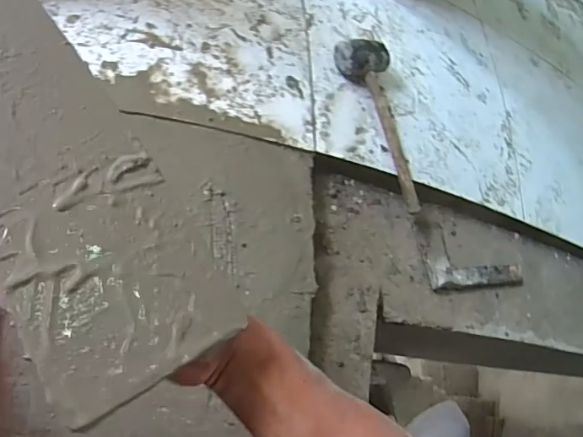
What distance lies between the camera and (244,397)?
1.063ft

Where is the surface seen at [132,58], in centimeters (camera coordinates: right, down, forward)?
(-21.4, -23.6, 70.6)

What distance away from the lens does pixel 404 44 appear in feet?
3.29

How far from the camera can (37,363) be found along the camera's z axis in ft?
0.73

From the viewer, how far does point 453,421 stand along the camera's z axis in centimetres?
65.4

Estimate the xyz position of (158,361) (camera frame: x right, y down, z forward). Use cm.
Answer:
(-6.8, 7.4, 25.5)

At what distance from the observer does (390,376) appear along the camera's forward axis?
1104 millimetres

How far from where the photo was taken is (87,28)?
2.277 ft

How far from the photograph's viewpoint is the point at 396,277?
86.6 cm

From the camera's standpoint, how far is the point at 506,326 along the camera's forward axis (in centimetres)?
97.1

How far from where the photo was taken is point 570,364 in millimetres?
1096

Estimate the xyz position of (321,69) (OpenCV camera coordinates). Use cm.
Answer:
(6.5, -24.9, 86.3)

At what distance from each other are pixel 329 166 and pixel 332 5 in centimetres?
33.9
